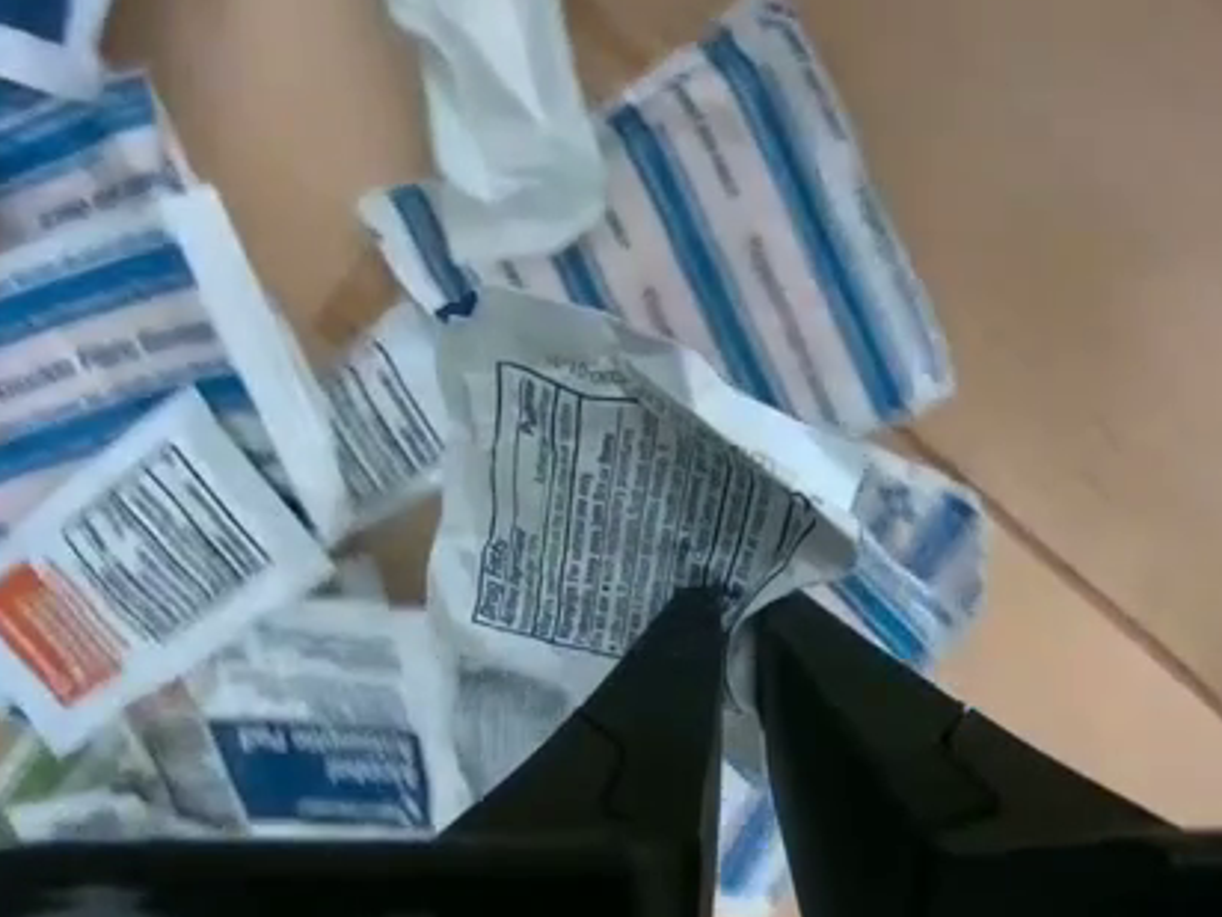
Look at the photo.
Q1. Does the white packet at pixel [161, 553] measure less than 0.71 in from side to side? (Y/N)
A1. N

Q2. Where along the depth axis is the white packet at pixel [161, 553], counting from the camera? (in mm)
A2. 146

